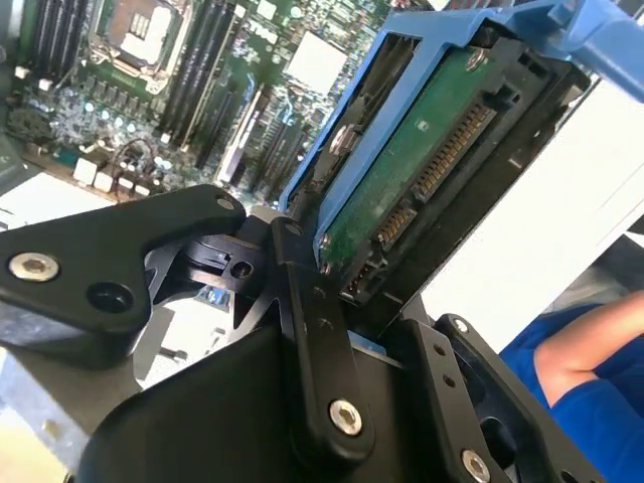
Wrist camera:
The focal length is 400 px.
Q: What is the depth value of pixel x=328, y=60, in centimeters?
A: ~38.9 centimeters
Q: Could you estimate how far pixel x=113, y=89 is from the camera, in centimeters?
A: ~39.1 centimeters
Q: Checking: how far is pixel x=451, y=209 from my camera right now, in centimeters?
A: ~9.7 centimeters
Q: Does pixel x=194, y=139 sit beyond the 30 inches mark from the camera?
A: nope
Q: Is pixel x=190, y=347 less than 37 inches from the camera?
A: yep
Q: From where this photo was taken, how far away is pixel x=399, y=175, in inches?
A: ~4.0 inches
